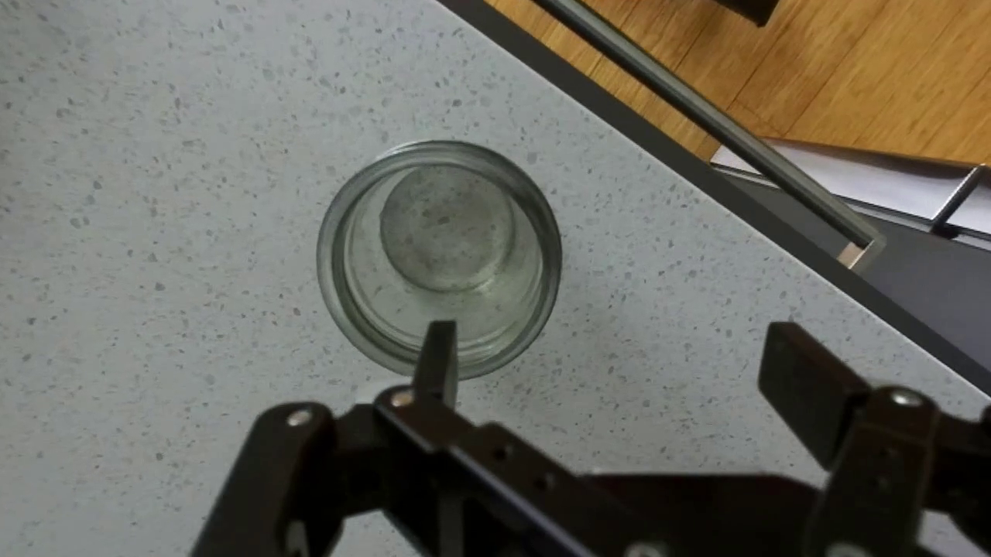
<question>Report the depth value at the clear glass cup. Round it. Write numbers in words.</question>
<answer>twenty-six centimetres</answer>
